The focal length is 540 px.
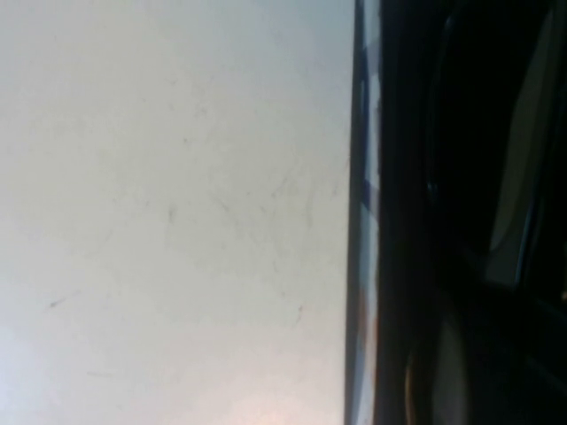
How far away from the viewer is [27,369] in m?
0.170

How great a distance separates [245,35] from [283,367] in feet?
0.321

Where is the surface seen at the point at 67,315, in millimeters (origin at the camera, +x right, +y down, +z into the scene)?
(-66, 28, 166)

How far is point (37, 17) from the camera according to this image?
151 mm

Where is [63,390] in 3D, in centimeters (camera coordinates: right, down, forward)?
(-6.9, 5.2, 17.1)

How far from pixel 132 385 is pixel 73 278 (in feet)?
0.125

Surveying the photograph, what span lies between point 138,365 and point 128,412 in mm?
16

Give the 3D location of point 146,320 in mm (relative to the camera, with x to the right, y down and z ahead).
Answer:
(-41, 29, 165)

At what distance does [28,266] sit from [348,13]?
0.119 metres

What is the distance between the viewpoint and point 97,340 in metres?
0.167

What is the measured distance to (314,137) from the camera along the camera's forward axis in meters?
0.152

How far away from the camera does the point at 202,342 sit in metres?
0.165

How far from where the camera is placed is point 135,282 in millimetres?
163

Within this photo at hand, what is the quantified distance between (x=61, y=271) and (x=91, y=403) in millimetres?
43

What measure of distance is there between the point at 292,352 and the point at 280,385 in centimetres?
1.2

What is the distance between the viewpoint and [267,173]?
0.155 meters

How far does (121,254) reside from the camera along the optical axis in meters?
0.162

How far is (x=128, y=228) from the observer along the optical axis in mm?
160
